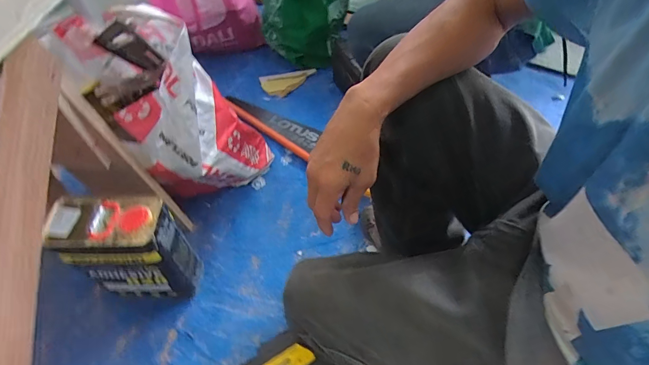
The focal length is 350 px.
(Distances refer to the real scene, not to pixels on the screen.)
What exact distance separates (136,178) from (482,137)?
575 millimetres

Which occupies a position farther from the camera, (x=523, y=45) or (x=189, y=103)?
(x=523, y=45)

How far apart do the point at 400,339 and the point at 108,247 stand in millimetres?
432

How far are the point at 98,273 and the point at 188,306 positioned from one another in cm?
17.4

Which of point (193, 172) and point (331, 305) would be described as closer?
point (331, 305)

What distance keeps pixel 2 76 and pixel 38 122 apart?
8.0 centimetres

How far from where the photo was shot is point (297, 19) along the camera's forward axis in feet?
3.235

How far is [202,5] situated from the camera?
947mm

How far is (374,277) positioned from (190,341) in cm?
41.2

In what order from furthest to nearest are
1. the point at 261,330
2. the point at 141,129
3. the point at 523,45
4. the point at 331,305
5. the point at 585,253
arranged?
the point at 523,45 → the point at 261,330 → the point at 141,129 → the point at 331,305 → the point at 585,253

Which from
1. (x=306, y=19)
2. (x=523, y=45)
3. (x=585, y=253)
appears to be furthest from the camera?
(x=306, y=19)

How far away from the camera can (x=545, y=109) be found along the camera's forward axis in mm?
1055

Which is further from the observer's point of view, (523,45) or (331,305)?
(523,45)

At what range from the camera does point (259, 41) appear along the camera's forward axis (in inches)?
45.13

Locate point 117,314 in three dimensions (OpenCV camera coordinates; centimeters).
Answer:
(-39.2, 25.0, 66.9)

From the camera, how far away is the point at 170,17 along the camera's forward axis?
24.98 inches

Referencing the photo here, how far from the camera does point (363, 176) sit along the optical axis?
38.1cm

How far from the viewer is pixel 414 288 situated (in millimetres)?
425

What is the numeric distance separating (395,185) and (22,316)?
0.502 metres

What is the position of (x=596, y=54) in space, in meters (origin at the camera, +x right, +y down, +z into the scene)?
(0.203, -0.095, 0.264)

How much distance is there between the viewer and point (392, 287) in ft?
1.425

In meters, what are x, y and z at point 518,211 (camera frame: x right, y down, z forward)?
(0.227, 0.034, 0.414)

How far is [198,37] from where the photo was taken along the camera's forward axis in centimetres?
105.2
